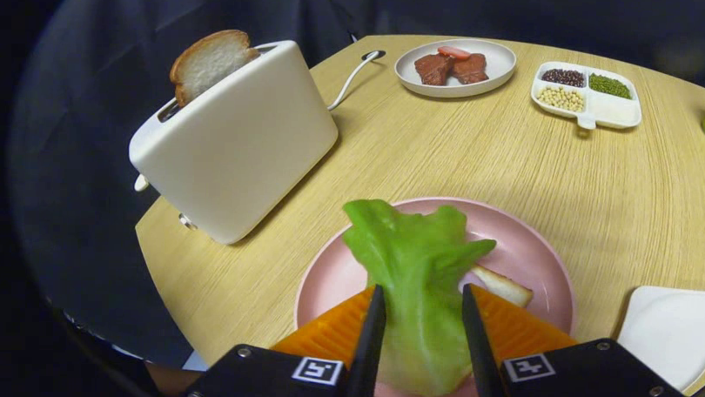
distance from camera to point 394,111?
39.4 cm
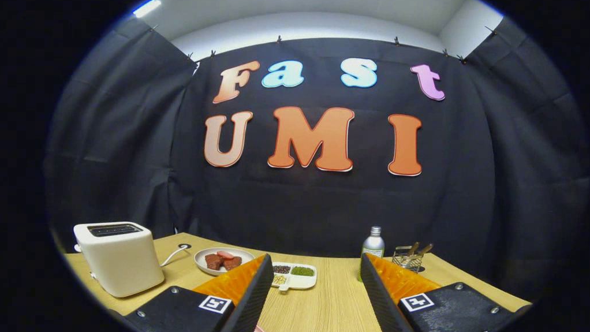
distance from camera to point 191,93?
109.3 cm
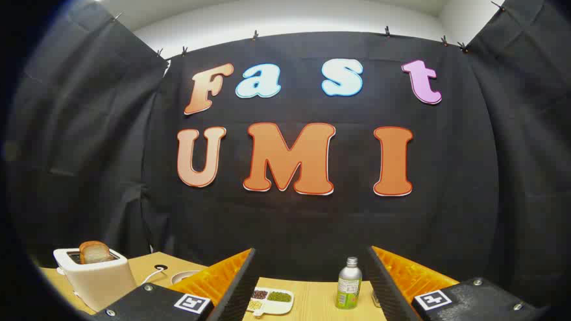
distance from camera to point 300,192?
81.9 cm
